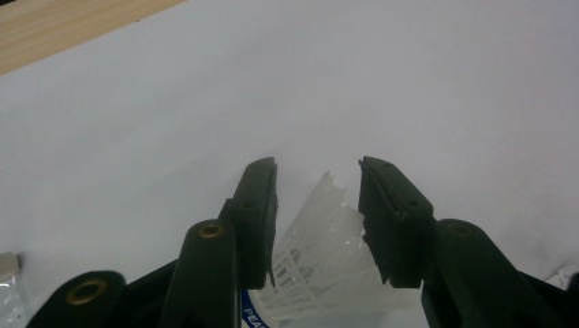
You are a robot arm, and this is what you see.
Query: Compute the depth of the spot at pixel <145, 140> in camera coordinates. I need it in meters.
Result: Somewhere near 0.18 m.
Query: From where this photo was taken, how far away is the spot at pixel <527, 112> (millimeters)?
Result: 191 mm from the camera.
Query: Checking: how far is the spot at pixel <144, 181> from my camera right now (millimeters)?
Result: Roughly 169 mm from the viewpoint.
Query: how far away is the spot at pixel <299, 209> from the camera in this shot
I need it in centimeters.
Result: About 16 cm from the camera.
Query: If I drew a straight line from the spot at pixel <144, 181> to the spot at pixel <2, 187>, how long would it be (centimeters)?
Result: Around 8 cm.
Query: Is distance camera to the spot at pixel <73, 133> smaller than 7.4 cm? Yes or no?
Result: No
